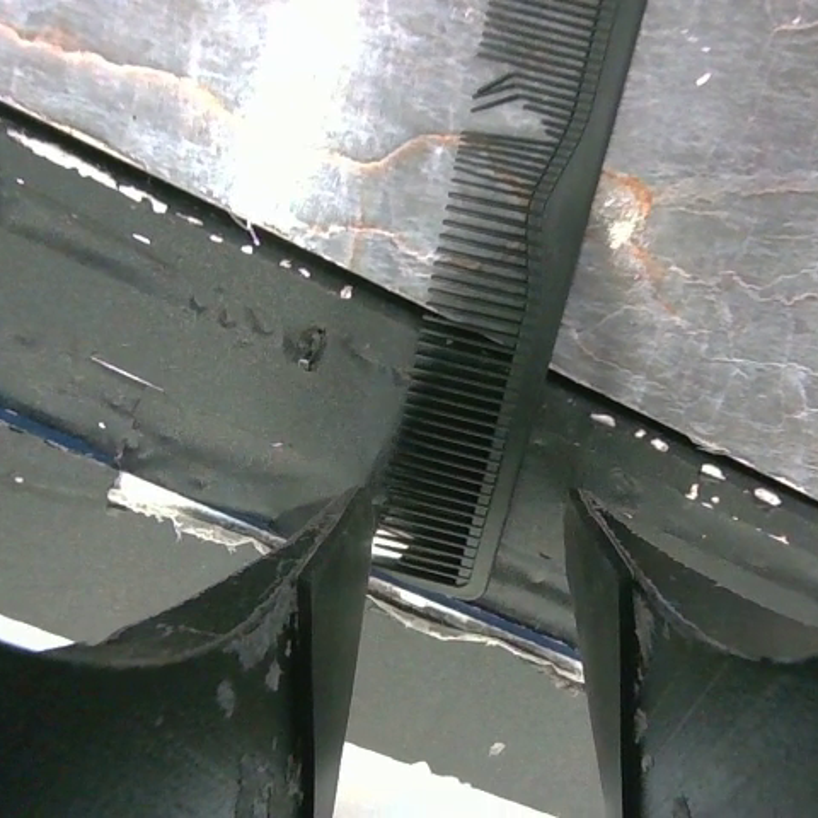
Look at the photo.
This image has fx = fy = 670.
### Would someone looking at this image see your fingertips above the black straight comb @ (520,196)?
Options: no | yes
no

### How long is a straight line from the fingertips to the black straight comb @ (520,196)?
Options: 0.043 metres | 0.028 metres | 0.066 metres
0.066 metres

